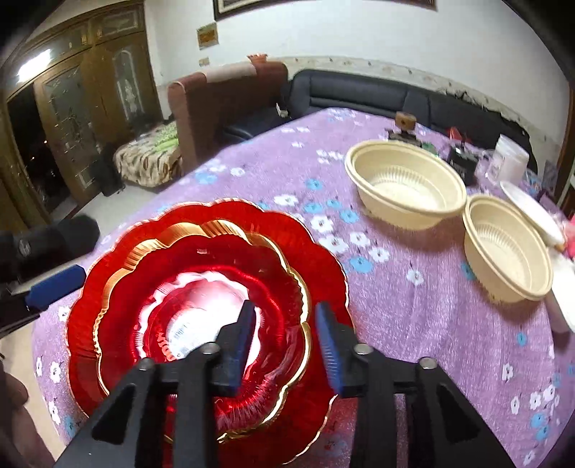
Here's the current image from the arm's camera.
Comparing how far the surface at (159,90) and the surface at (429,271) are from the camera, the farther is the surface at (159,90).
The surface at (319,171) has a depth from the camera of 0.30 m.
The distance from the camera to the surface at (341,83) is 1.12 m.
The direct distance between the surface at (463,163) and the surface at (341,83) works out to 1.27 m.
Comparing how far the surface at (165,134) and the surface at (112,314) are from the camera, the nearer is the surface at (112,314).
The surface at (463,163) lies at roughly 0.26 m from the camera.
